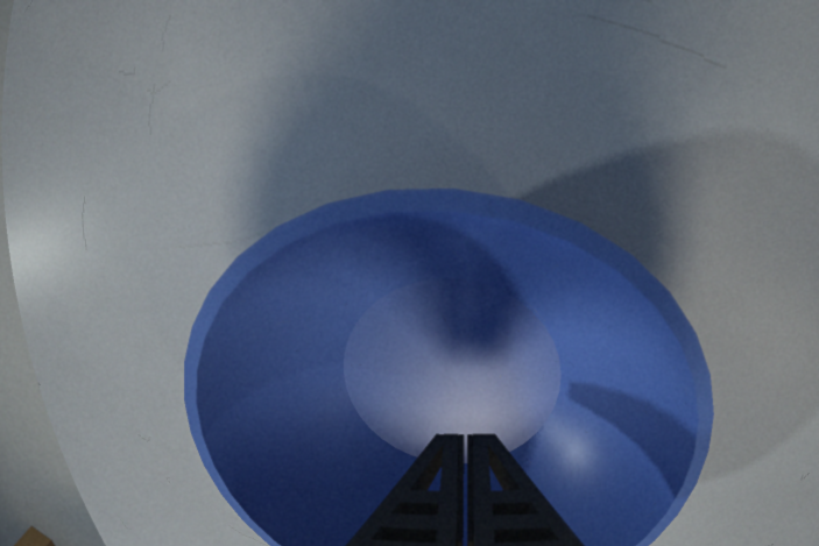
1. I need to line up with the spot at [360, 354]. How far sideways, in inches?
Estimate: 1in left.
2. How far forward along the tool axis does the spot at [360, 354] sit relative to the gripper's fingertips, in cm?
Looks like 2cm.
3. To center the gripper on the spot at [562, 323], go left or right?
Should be right.
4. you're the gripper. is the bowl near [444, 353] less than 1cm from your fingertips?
Nope
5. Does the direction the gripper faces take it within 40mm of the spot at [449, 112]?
Nope
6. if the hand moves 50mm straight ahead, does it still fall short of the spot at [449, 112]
Nope
